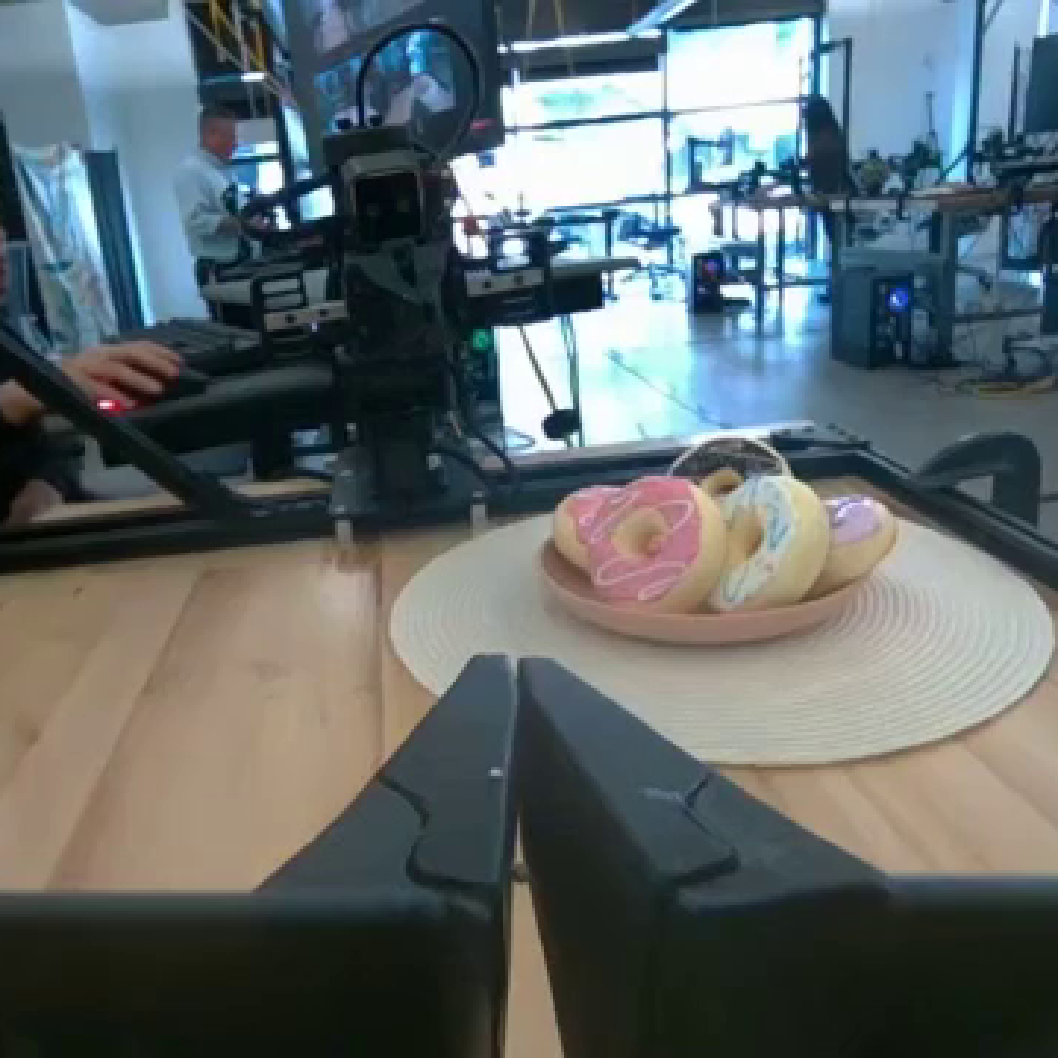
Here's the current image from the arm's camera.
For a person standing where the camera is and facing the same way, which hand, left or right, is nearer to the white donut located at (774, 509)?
Right.
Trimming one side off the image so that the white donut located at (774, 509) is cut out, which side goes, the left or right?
Right.
